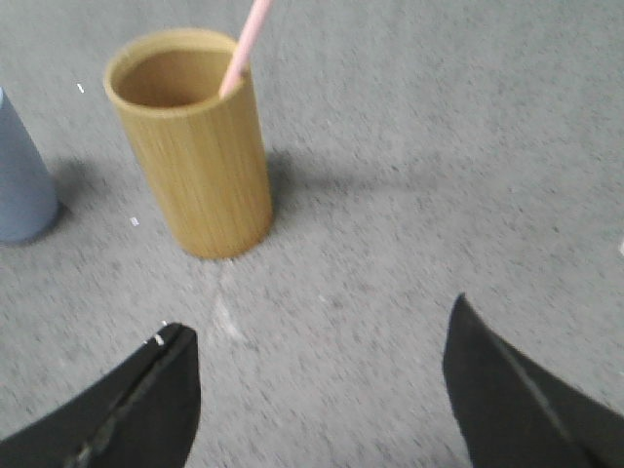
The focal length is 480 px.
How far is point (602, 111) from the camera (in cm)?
42.7
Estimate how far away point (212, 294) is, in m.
0.33
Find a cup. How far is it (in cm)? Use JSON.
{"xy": [196, 140], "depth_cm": 26.2}
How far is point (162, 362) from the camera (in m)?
0.09
